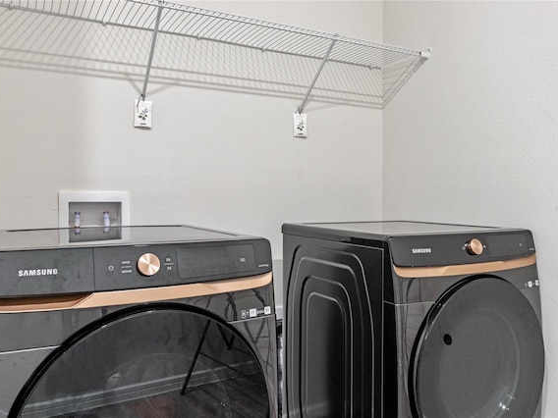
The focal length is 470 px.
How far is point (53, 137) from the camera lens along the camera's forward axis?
157cm

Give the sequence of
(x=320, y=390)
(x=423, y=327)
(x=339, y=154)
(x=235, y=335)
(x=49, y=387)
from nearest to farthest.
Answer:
(x=49, y=387) → (x=235, y=335) → (x=423, y=327) → (x=320, y=390) → (x=339, y=154)

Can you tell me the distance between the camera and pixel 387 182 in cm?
224

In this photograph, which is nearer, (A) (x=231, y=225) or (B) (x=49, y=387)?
(B) (x=49, y=387)

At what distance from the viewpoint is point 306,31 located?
1711mm

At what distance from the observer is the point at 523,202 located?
1.59 metres

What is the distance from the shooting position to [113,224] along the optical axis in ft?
5.48

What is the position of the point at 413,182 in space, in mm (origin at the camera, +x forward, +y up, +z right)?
(2074, 118, 588)

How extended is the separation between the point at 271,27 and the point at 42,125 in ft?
2.78

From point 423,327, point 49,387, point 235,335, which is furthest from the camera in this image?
point 423,327

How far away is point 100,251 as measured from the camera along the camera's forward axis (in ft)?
3.13

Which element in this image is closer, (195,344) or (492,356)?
(195,344)

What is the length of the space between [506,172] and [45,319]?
1487 mm

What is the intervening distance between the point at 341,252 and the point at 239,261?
469 mm

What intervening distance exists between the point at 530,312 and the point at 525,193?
397 millimetres

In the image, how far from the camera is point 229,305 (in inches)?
42.6

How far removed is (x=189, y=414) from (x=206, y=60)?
131cm

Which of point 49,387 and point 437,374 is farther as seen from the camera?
point 437,374

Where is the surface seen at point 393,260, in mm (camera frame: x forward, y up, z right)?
(1269, -139, 307)

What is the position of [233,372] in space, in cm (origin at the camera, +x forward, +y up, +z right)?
(107, -37, -10)

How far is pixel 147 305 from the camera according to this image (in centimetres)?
98

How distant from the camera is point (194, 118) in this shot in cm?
180

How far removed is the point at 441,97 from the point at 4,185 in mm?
1642
